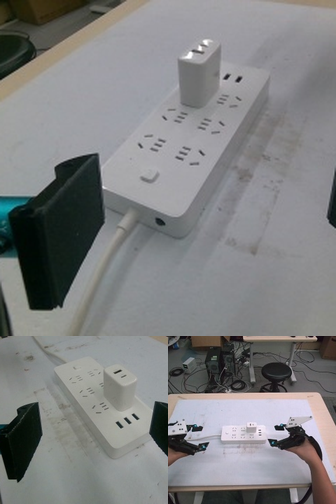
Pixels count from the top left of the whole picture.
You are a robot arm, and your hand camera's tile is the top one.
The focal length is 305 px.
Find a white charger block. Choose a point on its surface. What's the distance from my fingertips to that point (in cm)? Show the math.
Where the fingertips would meet: pixel (215, 188), depth ≈ 11.4 cm
White charger block: pixel (198, 70), depth ≈ 27.2 cm
Forward = object depth − fingertip depth = 27.2 − 11.4 = 15.8 cm
Right of the fingertips ≈ -0.2 cm
Down from the fingertips ≈ -9.5 cm
Distance = √(forward² + right² + down²) = √(15.8² + (-0.2)² + (-9.5)²) = 18.4 cm
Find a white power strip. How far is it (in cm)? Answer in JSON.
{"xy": [193, 150], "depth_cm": 26.2}
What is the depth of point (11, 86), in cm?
41.9
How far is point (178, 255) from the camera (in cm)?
22.8
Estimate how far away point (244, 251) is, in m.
0.226
